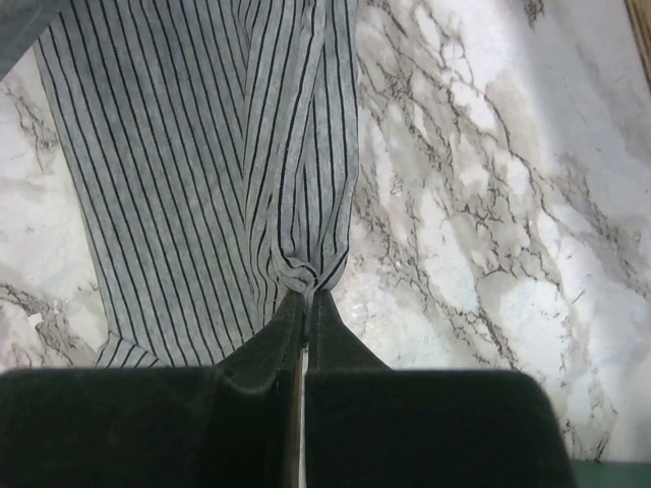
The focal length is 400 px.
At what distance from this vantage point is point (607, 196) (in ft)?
0.78

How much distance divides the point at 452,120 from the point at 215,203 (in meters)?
0.14

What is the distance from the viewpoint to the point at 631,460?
0.859ft

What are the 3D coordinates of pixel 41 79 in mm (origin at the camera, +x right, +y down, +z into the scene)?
(-139, -80, 191)

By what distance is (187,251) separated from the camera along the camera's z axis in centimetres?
20.5

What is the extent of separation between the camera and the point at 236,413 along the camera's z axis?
0.148ft

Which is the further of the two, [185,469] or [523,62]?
[523,62]

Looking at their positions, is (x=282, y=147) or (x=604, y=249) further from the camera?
(x=604, y=249)

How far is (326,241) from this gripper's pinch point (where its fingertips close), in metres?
0.04

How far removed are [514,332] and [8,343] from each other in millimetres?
279

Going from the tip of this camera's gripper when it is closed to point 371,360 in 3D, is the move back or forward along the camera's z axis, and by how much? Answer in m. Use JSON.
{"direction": "back", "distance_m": 0.065}

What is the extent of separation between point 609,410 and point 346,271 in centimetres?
19.8

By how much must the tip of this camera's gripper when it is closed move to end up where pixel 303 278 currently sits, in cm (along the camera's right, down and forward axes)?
(-0.4, -0.7, 0.7)

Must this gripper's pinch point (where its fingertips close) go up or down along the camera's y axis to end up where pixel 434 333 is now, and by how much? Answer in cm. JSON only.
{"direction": "down", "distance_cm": 3.2}

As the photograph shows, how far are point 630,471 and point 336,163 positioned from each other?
27.5 centimetres

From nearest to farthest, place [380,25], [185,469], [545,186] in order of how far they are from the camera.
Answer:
[185,469] → [380,25] → [545,186]

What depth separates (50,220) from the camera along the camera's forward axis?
19.9cm

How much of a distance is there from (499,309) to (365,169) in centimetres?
11.6

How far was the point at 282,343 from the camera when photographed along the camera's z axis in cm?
9.3

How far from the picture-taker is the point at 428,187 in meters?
0.22

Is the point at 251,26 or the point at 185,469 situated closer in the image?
the point at 185,469

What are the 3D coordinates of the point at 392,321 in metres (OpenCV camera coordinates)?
(0.037, 0.043, 0.229)

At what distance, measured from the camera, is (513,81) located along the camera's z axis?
0.22 meters

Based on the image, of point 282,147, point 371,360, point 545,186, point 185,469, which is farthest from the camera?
point 545,186

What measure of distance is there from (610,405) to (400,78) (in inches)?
9.61

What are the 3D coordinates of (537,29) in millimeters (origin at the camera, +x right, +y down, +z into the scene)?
(117, -121, 220)

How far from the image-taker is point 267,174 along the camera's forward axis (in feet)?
0.62
